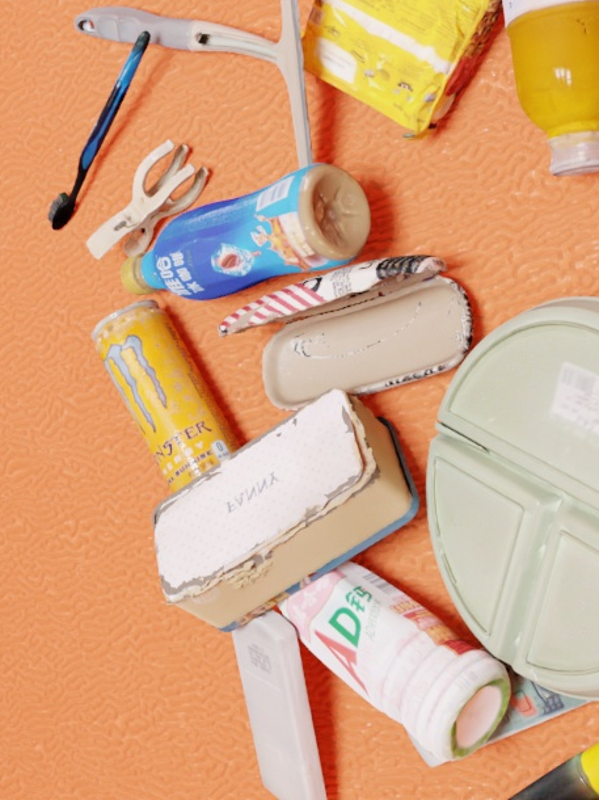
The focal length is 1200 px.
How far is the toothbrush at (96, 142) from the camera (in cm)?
88.8
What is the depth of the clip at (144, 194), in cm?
87.2
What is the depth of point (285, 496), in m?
0.746
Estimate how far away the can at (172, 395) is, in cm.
85.7
